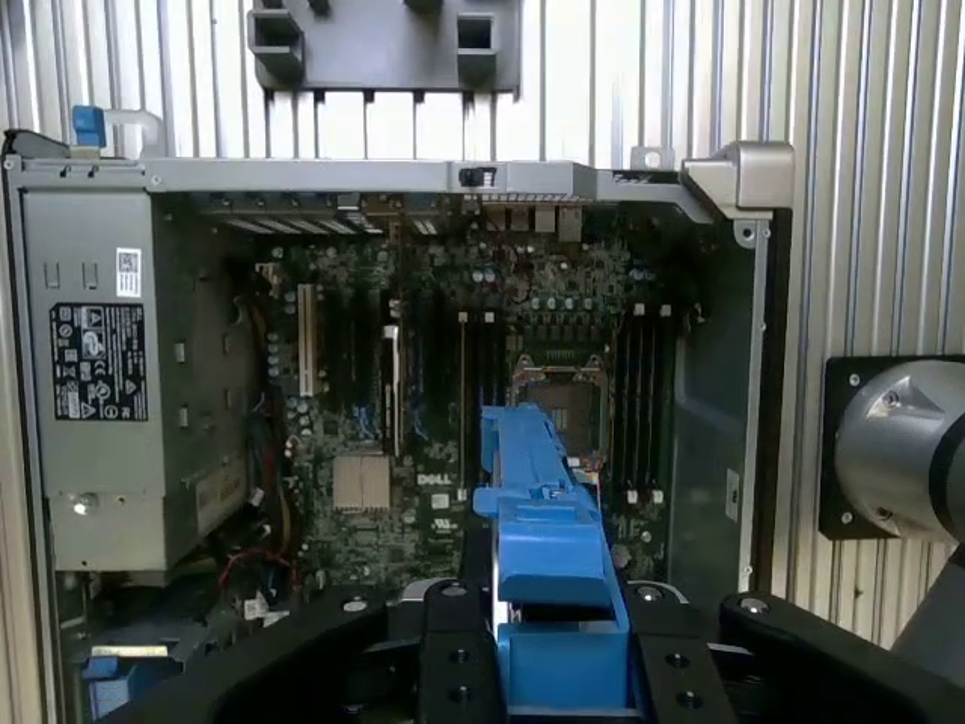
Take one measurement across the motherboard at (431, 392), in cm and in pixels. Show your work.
Physical size ≈ 31.8 cm
Edge pixels: (272, 392), (671, 392)
Apparent size = 671 - 272 = 399 px
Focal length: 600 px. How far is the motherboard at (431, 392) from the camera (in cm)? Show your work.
Distance = focal length × physical size / apparent size = 600 × 31.8 / 399 = 47.8 cm
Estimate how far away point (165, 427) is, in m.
0.332
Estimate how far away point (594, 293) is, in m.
0.471
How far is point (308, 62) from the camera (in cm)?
46.0
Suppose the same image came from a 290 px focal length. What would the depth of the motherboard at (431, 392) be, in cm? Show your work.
Distance = focal length × physical size / apparent size = 290 × 31.8 / 399 = 23.1 cm
